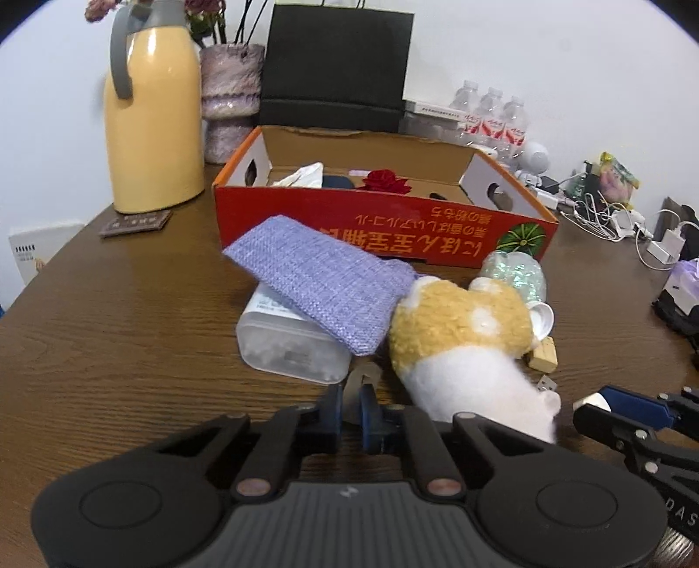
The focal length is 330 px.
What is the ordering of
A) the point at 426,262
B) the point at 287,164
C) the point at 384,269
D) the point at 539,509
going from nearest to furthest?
the point at 539,509 → the point at 384,269 → the point at 426,262 → the point at 287,164

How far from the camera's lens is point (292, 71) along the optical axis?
43.9cm

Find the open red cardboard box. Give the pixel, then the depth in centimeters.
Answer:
(393,231), 26.9 centimeters

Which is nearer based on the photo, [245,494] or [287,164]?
[245,494]

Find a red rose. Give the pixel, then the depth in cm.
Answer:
[387,180], 31.9 cm

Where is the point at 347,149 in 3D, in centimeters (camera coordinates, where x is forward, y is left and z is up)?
(41.8, 0.3, 23.6)

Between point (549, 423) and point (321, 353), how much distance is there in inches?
4.73

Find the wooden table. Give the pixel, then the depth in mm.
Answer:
(131, 332), 193 mm

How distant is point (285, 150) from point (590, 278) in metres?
0.458

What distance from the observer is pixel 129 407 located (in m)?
0.150

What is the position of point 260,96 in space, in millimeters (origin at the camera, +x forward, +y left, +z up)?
(466, 160, 392)

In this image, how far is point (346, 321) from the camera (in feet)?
0.516

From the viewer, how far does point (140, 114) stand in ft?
0.861

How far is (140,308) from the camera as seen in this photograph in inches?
8.39

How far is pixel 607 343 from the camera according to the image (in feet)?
0.799

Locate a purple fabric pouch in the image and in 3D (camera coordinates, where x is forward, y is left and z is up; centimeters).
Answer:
(319,283), at (16.5, 1.6, 1.6)

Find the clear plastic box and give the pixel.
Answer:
(288, 345)

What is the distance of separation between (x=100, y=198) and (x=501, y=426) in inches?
37.09

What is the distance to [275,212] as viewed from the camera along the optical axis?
0.808 feet

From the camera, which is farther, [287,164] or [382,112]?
[382,112]

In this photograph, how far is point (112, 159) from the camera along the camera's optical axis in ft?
0.960

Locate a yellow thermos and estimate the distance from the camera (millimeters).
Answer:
[153,130], 285 millimeters

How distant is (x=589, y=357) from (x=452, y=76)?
24.95 inches
